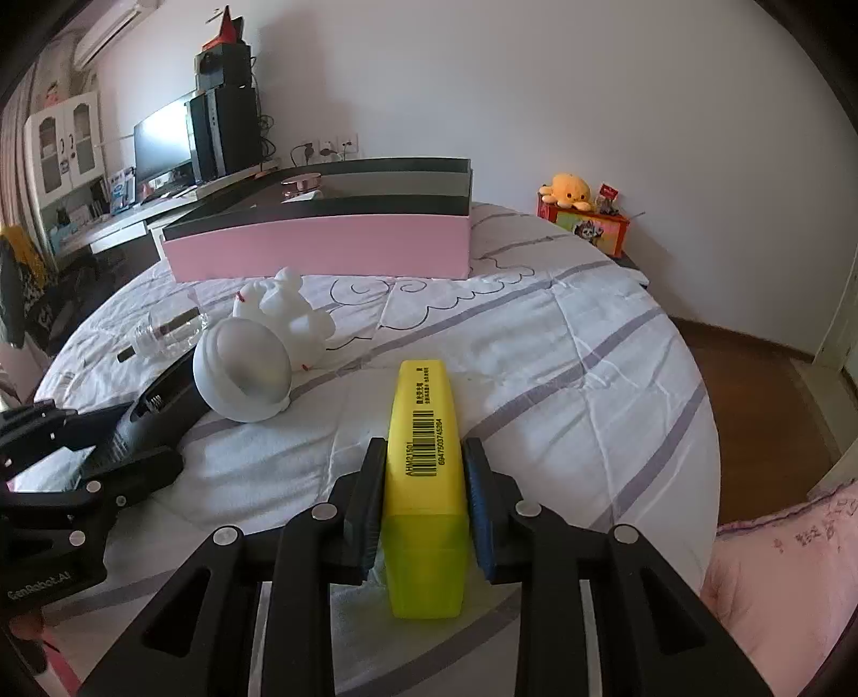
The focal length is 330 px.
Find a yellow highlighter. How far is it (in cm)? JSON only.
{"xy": [424, 521], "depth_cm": 8.2}
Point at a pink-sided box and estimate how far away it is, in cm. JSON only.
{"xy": [391, 216], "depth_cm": 19.8}
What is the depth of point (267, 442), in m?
0.121
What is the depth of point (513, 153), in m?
1.030
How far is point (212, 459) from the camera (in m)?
0.113
